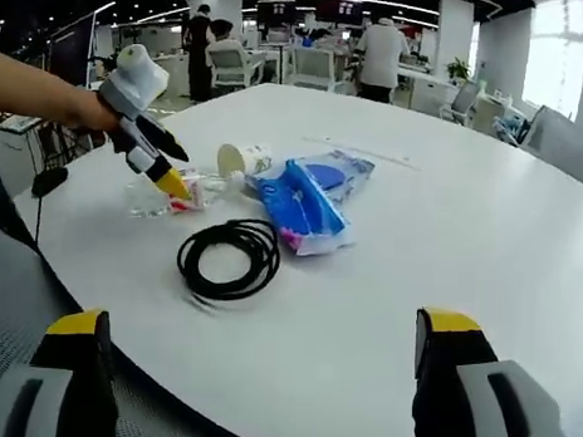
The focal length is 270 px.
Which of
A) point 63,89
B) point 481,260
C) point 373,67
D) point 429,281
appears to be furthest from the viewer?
point 373,67

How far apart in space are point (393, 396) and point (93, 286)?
0.335 m

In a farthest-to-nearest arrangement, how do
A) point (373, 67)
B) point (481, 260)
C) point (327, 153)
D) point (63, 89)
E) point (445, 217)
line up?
point (373, 67) → point (327, 153) → point (445, 217) → point (481, 260) → point (63, 89)

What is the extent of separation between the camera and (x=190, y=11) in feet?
14.214

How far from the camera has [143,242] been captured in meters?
0.310

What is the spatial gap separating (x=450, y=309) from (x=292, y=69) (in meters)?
2.813

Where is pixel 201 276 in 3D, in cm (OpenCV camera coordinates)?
(-9.6, 6.5, 27.1)

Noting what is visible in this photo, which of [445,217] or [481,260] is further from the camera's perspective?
[445,217]

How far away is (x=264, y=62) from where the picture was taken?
3.002 meters

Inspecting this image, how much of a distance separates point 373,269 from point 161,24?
6551mm

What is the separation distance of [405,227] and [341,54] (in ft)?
8.551

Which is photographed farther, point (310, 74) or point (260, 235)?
point (310, 74)

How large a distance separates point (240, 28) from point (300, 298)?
6.137 meters

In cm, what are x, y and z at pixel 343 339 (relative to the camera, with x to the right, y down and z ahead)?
(5.2, 11.6, 23.3)

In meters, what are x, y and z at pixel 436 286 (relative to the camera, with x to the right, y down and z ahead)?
(0.179, 0.086, 0.285)

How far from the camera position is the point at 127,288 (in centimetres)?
25.1

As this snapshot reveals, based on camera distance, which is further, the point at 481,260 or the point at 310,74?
the point at 310,74

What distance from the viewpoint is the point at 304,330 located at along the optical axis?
240 mm

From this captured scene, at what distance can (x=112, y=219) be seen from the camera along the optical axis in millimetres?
340

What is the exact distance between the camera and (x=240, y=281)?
0.890ft

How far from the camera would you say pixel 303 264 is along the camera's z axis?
30.9 centimetres

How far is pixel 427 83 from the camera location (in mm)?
2480

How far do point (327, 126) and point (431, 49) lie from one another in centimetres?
576.1
